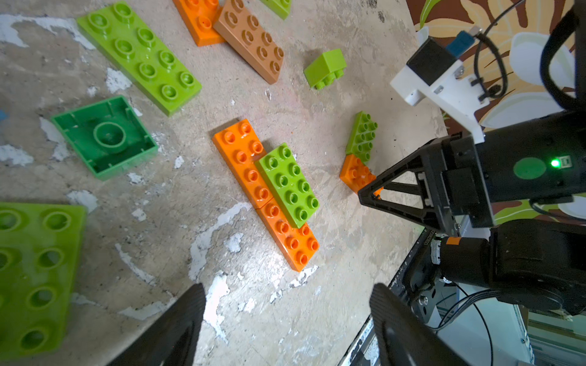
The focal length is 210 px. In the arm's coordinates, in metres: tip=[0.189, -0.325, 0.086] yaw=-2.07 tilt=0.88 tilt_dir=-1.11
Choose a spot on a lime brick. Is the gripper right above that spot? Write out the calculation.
Lime brick: pixel (113, 27)
Where the gripper would land: (233, 269)
Error right in the picture ~ -0.088 m
Error up in the picture ~ 0.141 m
Picture right, in the arm's axes = (cos(yaw), sin(yaw)) = (cos(-2.07), sin(-2.07)) = (-0.479, -0.878)
Picture up, in the arm's axes = (-sin(yaw), cos(yaw)) = (0.878, -0.479)
Move = error right * picture right + error up * picture up = -0.088 * (-0.479, -0.878) + 0.141 * (0.878, -0.479) = (0.166, 0.010) m
New position = tip + move = (0.189, -0.325) + (0.166, 0.010) = (0.355, -0.315) m
Distance to move = sqrt(0.166**2 + 0.010**2) = 0.166 m
Lined up (within 0.02 m)? 0.166 >= 0.02, so no
